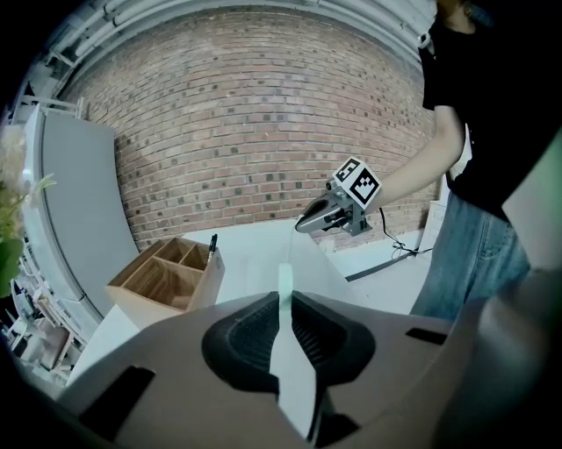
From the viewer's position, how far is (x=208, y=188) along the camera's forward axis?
0.701 metres

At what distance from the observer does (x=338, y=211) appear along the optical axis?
257 millimetres

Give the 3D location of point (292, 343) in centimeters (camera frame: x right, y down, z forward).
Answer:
(1.5, 17.9, 16.5)

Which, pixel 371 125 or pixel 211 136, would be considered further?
pixel 371 125

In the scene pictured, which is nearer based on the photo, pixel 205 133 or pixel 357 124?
pixel 205 133

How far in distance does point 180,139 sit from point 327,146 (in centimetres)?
89.6

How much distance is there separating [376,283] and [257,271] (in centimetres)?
131.9

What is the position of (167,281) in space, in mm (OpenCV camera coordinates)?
(-239, 115, 212)

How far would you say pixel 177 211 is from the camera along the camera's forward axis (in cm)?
69.9

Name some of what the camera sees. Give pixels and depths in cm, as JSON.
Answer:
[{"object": "tape", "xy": [289, 250], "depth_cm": 42.4}, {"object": "case", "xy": [285, 302], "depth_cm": 10.6}]

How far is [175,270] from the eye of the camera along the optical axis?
21.0 cm

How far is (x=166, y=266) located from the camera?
0.203 metres

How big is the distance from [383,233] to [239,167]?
1.385m

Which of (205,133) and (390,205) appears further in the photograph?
(390,205)

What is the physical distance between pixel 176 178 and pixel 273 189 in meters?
0.595

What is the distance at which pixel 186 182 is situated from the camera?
658 mm

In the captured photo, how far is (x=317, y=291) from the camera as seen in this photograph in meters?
0.259

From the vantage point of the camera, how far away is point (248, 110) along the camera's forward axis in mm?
596
